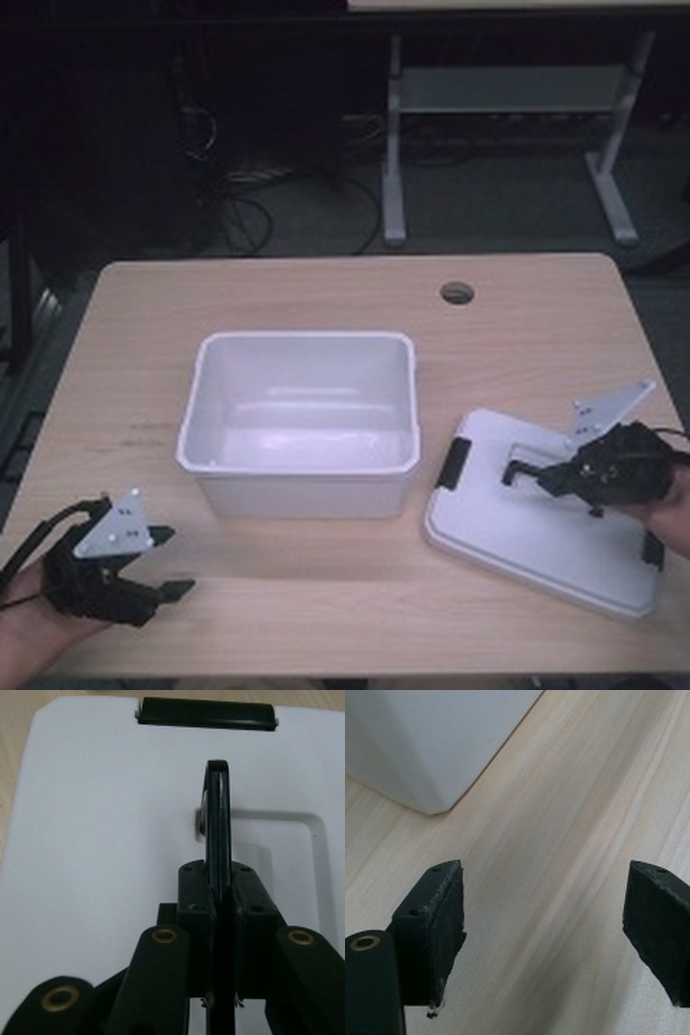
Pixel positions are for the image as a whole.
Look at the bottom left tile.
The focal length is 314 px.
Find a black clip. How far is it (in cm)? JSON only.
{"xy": [206, 712], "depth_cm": 15.5}
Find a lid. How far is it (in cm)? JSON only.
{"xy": [94, 848], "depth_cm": 13.6}
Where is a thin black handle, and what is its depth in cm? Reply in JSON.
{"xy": [217, 808], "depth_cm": 10.0}
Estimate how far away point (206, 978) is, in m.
0.076
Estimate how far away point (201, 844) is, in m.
0.128
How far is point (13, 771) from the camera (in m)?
0.176
